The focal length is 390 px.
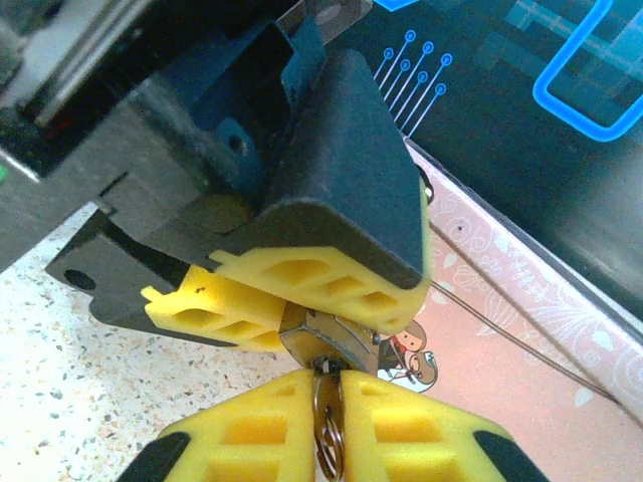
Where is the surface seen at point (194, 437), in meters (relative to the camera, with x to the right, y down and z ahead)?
(-0.021, 0.031, 0.063)

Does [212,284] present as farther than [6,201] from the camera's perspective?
Yes

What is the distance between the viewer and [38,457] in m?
0.131

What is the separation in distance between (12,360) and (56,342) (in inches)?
0.61

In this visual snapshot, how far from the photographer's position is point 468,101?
0.605m

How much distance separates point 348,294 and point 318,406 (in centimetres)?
2.5

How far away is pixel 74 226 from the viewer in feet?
0.681

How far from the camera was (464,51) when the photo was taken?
23.25 inches

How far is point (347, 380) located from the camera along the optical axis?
8.3 centimetres

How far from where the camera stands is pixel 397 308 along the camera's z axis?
0.087 m

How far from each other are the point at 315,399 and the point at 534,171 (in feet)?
1.986

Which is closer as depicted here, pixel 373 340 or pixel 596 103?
pixel 373 340

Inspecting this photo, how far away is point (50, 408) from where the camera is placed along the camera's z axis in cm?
14.3

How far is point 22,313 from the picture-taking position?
16.3 cm

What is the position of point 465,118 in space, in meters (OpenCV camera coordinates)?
(0.223, -0.197, 0.613)

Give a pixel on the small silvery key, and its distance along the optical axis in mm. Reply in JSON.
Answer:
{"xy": [329, 406], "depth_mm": 84}

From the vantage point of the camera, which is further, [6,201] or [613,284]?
[613,284]
